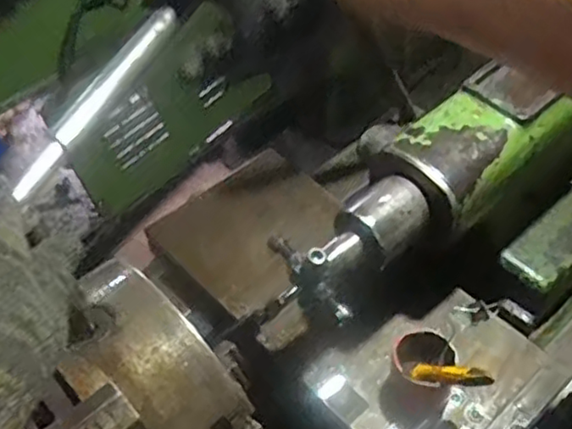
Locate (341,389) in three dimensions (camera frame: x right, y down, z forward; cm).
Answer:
(5.5, 17.3, 63.7)

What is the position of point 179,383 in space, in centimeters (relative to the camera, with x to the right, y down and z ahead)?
(-6.9, 10.9, 41.9)

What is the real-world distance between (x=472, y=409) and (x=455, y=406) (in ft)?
0.05

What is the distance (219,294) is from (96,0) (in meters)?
0.81

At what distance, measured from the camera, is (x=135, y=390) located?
0.41 m

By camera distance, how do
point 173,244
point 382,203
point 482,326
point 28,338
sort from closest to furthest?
point 28,338, point 382,203, point 482,326, point 173,244

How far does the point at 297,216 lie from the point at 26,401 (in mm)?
571

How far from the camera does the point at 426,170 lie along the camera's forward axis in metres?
0.60

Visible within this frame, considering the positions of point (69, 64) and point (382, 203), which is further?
point (69, 64)

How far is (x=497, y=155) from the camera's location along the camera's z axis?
2.161 ft

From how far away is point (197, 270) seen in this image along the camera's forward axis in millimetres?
853

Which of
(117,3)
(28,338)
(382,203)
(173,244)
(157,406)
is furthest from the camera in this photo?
(117,3)

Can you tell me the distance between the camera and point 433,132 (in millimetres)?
636

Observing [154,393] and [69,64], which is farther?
[69,64]

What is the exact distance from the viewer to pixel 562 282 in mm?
698

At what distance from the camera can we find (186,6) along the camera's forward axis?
135.4 centimetres

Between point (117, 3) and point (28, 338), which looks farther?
point (117, 3)

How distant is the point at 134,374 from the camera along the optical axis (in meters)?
0.41

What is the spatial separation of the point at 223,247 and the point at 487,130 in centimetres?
36.9

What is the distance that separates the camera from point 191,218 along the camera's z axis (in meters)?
0.85

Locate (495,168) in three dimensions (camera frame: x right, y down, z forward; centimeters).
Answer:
(22.3, -4.9, 68.6)

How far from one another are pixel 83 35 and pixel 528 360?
1145 millimetres

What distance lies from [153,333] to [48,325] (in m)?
0.13
